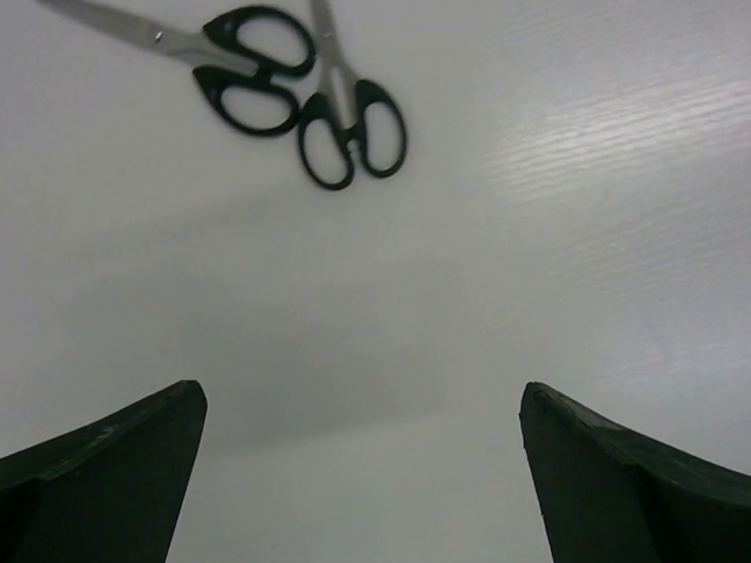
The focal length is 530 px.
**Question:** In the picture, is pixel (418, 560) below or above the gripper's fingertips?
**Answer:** below

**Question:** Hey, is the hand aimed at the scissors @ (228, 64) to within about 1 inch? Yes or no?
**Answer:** no

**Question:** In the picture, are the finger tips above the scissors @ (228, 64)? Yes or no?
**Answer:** no

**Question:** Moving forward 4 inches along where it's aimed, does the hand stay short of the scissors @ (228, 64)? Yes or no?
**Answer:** yes

